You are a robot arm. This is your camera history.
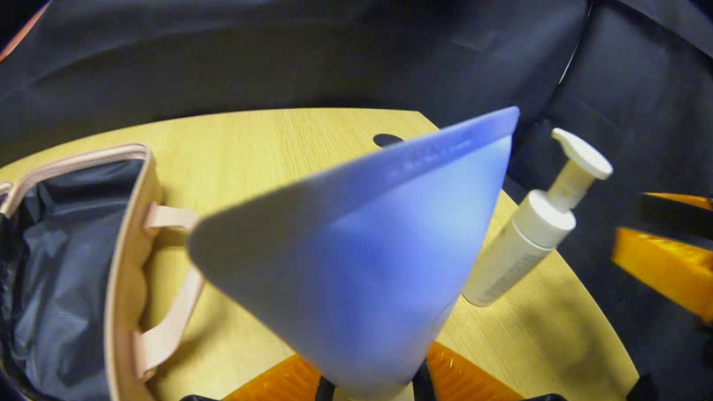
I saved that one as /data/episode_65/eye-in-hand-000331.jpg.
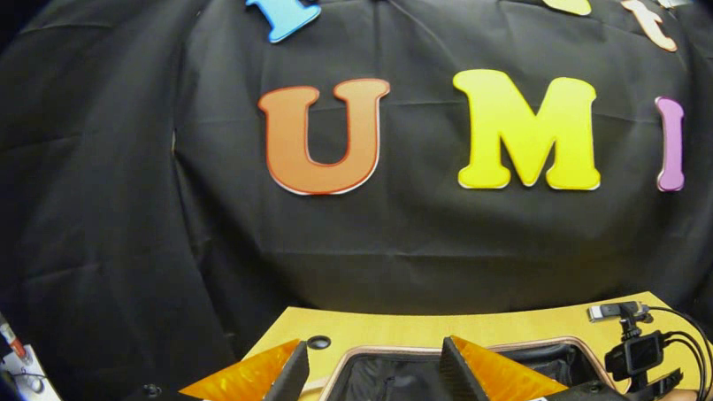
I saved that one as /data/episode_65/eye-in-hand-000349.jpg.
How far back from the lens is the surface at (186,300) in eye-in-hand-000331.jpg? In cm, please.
14.6 centimetres
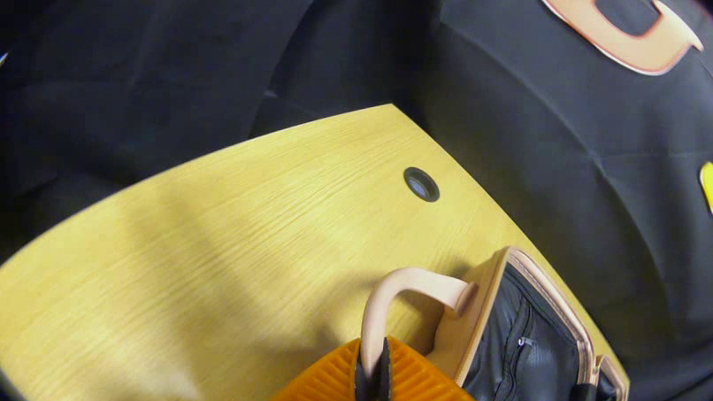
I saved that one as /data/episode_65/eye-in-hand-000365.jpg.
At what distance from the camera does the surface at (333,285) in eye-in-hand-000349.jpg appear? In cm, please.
67.1 centimetres
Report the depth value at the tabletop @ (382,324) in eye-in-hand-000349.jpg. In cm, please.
60.8 centimetres
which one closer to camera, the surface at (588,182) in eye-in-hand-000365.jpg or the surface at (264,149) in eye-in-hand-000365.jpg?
the surface at (264,149) in eye-in-hand-000365.jpg
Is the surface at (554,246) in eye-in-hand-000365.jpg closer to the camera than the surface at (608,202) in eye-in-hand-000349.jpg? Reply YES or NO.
YES
